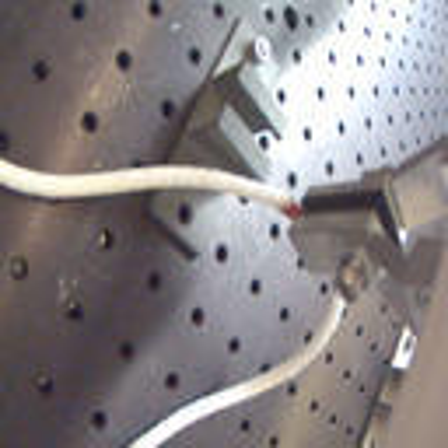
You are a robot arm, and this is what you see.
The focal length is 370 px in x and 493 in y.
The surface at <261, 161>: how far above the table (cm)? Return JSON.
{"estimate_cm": 2.8}
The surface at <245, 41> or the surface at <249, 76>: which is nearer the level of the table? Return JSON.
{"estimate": "surface at <245, 41>"}
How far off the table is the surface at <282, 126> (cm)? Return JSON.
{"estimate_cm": 2.7}
